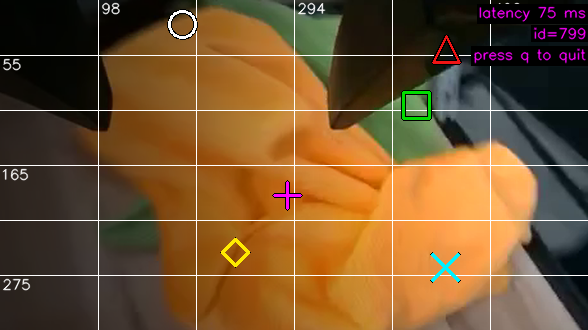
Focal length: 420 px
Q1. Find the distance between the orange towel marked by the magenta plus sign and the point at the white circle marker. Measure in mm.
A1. 118 millimeters

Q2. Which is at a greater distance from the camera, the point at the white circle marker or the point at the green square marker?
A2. the point at the green square marker

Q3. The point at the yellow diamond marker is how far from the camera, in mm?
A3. 204 millimeters

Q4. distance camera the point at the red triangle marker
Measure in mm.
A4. 69 millimeters

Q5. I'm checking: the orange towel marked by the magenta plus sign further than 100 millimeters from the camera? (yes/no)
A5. yes

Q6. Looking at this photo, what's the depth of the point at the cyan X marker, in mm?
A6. 223 millimeters

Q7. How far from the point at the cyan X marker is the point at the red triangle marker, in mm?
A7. 179 millimeters

